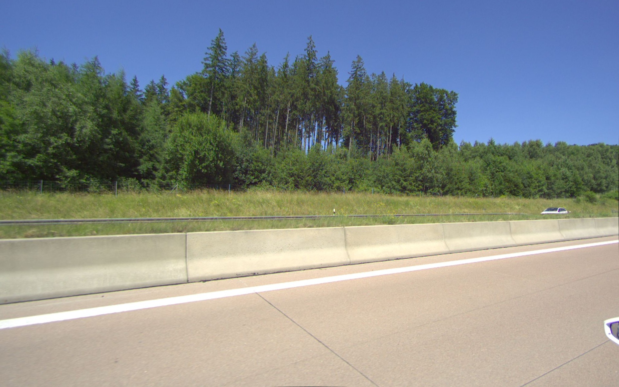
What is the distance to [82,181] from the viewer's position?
27.9 m

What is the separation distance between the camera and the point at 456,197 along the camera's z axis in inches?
1948

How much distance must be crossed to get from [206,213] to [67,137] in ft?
43.9

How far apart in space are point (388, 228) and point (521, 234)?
6.34m

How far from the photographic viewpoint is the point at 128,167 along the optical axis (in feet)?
110

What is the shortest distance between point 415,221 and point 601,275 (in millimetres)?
3869

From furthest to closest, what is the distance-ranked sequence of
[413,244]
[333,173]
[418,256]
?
[333,173] > [413,244] > [418,256]

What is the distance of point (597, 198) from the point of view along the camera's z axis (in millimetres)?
78334

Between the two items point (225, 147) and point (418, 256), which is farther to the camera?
point (225, 147)

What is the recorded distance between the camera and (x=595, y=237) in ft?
41.7

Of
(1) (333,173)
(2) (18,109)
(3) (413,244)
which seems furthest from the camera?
(1) (333,173)

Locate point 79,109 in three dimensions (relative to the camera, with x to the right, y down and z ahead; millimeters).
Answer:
(-20847, -7453, 28437)

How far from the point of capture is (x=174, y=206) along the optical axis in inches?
1019

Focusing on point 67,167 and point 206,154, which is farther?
point 206,154

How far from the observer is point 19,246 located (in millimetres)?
4508

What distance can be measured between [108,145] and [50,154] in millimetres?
4728

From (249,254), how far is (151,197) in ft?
77.4

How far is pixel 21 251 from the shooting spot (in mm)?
4532

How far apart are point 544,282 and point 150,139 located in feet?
120

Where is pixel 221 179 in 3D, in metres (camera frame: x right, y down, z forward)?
(-10.44, -1.85, 36.42)

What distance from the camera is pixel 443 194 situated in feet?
167

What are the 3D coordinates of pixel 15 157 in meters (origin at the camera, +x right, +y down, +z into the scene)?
(-23.14, -2.91, 24.79)

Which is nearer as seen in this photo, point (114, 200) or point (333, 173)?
point (114, 200)
